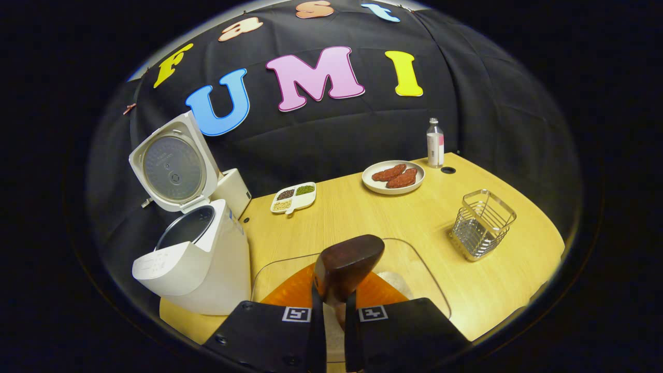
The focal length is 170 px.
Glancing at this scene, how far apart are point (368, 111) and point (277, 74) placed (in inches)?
16.39

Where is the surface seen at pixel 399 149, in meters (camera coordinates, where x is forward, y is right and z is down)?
(0.734, 0.322, -0.225)

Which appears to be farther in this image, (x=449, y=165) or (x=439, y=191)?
(x=449, y=165)

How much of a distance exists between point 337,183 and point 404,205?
273 millimetres

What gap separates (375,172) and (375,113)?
31.3 centimetres

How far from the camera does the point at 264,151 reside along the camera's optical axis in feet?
2.09

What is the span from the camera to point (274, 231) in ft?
1.42

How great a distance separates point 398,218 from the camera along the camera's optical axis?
36.5 cm

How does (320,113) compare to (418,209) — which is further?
(320,113)

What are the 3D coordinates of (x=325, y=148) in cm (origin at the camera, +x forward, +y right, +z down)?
(68.0, -3.0, -20.2)

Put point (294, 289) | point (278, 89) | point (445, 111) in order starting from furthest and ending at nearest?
point (445, 111)
point (278, 89)
point (294, 289)

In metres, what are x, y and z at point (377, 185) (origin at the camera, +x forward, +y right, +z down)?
(0.512, 0.145, -0.022)

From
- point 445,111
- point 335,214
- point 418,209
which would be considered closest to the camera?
point 418,209

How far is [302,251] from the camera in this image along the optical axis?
346mm

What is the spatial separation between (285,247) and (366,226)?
20.2cm

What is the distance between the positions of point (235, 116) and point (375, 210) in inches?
25.69

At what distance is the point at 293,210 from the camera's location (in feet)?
1.60

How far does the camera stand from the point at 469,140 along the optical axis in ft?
2.27

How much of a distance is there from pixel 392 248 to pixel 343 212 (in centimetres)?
18.4

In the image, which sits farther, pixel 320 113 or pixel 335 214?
pixel 320 113

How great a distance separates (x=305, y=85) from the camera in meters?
0.53

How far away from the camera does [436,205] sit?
14.27 inches

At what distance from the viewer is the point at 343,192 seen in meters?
0.54
